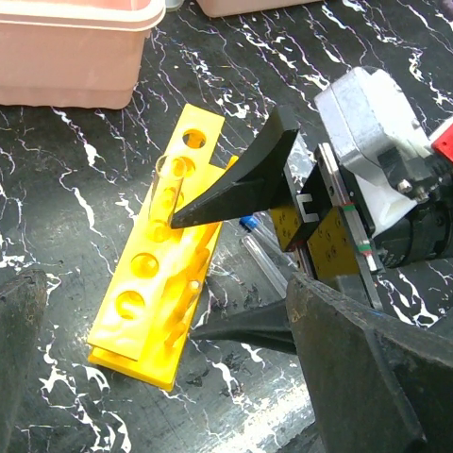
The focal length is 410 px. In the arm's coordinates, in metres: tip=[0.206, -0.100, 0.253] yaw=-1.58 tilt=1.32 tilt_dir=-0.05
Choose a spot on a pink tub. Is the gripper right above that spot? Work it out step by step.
Pink tub: pixel (12, 52)
Going straight down, the gripper lands at: (133, 345)
Offset right in the image ≈ -0.121 m
Offset up in the image ≈ 0.255 m
Image right, in the arm's axes = (cos(yaw), sin(yaw)) = (cos(-1.58), sin(-1.58)) = (-0.009, -1.000)
Image up, in the arm's axes = (-sin(yaw), cos(yaw)) = (1.000, -0.009)
Move = offset right × image right + offset up × image up = -0.121 × (-0.009, -1.000) + 0.255 × (1.000, -0.009) = (0.256, 0.119) m
Target = tip + move = (0.206, -0.100) + (0.256, 0.119) = (0.462, 0.019) m
Distance to move = √(0.256² + 0.119²) = 0.282 m
Lined up (within 0.02 m)? 0.282 ≥ 0.02, so no
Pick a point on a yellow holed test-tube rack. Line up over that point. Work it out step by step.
Yellow holed test-tube rack: pixel (141, 327)
Going straight down, the gripper lands at: (133, 345)
Offset right in the image ≈ 0.005 m
Offset up in the image ≈ 0.013 m
Image right, in the arm's axes = (cos(yaw), sin(yaw)) = (cos(-1.58), sin(-1.58)) = (-0.009, -1.000)
Image up, in the arm's axes = (-sin(yaw), cos(yaw)) = (1.000, -0.009)
Move = offset right × image right + offset up × image up = 0.005 × (-0.009, -1.000) + 0.013 × (1.000, -0.009) = (0.013, -0.005) m
Target = tip + move = (0.206, -0.100) + (0.013, -0.005) = (0.219, -0.105) m
Distance to move = √(0.013² + (-0.005)²) = 0.014 m
Lined up before moving (within 0.02 m)? 0.014 < 0.02, so yes
